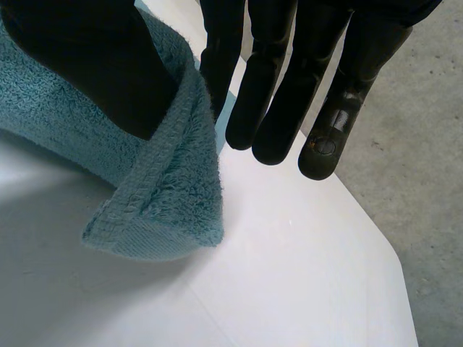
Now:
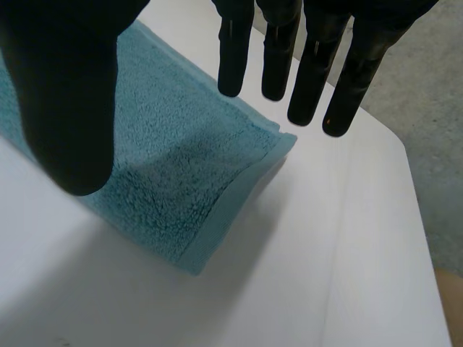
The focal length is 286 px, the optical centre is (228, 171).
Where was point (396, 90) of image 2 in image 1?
[403, 208]
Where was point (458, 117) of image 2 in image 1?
[454, 250]
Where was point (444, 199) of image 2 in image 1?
[425, 321]
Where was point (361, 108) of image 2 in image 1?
[367, 215]
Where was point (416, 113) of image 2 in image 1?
[416, 234]
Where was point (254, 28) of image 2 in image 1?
hidden
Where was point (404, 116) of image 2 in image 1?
[404, 233]
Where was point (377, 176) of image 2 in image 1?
[387, 309]
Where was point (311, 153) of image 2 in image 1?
[340, 284]
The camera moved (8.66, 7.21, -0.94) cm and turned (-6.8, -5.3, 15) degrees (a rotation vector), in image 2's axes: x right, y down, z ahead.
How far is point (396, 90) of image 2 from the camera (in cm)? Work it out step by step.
Same point in image 1: (403, 208)
Lens distortion: small
Without the rotation = (403, 208) rotated by (6.8, 5.3, -15) degrees = (441, 122)
Shift in x = 441 − 396 = 45 px
Pixels from centre = 441 − 228 = 213 px
Depth = (focal length × move right − pixels from centre × move ahead) ÷ shift = (286 × 8.66 − 213 × (-0.94)) ÷ 45 = (2476.76 − (-200.22)) ÷ 45 = 2676.98 ÷ 45 = 59.5 cm
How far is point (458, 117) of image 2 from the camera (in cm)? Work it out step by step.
Same point in image 1: (454, 250)
Lens distortion: small
Without the rotation = (454, 250) rotated by (6.8, 5.3, -15) degrees = (506, 152)
Shift in x = 506 − 458 = 48 px
Pixels from centre = 506 − 228 = 278 px
Depth = (focal length × move right − pixels from centre × move ahead) ÷ shift = (286 × 8.66 − 278 × (-0.94)) ÷ 48 = (2476.76 − (-261.32)) ÷ 48 = 2738.08 ÷ 48 = 57.0 cm
